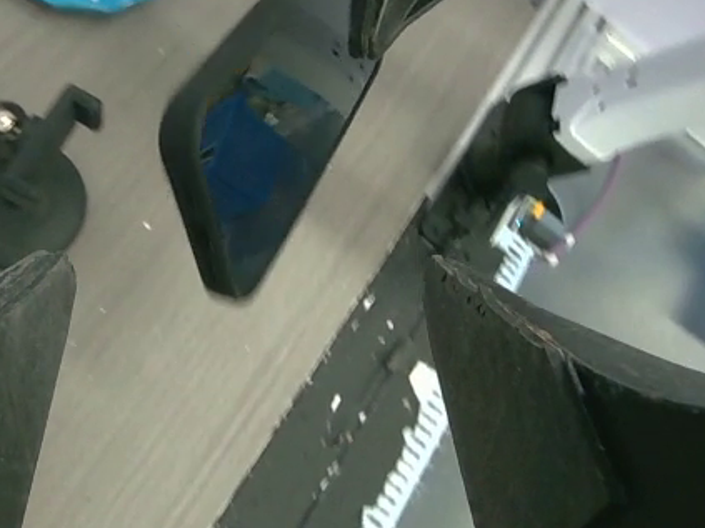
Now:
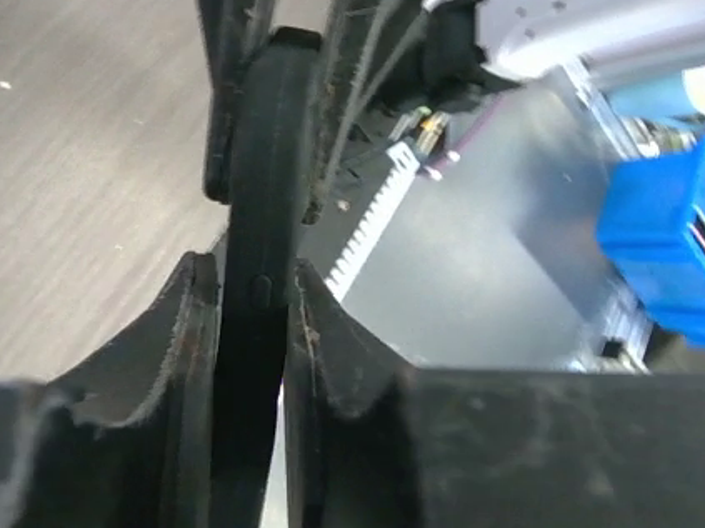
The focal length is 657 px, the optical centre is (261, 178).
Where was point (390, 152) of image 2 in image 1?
[500, 241]
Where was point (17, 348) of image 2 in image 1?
[168, 437]
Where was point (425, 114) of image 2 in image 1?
[533, 202]
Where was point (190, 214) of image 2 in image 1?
[308, 316]
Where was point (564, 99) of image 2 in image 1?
[702, 167]
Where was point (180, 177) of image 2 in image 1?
[295, 285]
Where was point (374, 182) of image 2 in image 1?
[486, 273]
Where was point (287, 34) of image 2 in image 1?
moved
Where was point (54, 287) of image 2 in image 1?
[195, 385]
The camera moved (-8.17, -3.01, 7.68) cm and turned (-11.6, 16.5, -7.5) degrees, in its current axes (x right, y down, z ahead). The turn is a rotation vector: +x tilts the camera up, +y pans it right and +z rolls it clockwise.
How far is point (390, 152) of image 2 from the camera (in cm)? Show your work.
In image 1: (500, 241)
Lens distortion: small
With the camera's turn undone = (500, 241) rotated by (11.6, -16.5, 7.5) degrees = (300, 124)
Disparity in x = 300 - 390 = -90 px
Pixels from centre = 300 - 261 = 39 px
Depth = (focal length * move right - pixels from centre * move ahead) / disparity = (657 * (-8.17) - 39 * 7.68) / (-90) = (-5367.69 - 299.52) / (-90) = -5667.21 / (-90) = 63.0 cm
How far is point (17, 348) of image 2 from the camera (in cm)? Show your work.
In image 1: (168, 437)
Lens distortion: small
With the camera's turn undone = (168, 437) rotated by (11.6, -16.5, 7.5) degrees = (-54, 282)
Disparity in x = -54 - 17 = -71 px
Pixels from centre = -54 - 261 = -315 px
Depth = (focal length * move right - pixels from centre * move ahead) / disparity = (657 * (-8.17) - (-315) * 7.68) / (-71) = (-5367.69 - (-2419.2)) / (-71) = -2948.49 / (-71) = 41.5 cm
